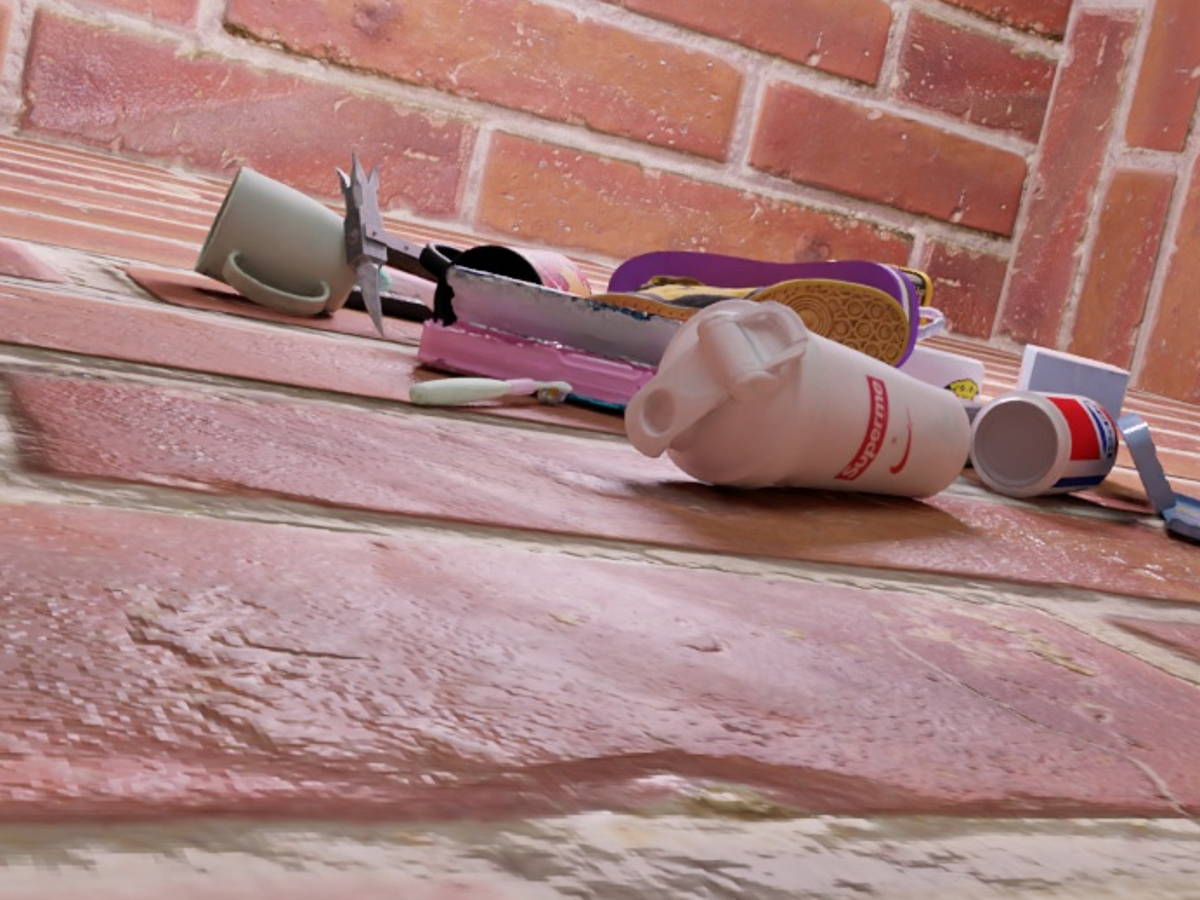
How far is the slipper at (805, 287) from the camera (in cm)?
121.0
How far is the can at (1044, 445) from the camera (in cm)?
109.7
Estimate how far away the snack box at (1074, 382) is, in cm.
129.3
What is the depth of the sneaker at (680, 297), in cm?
112.2
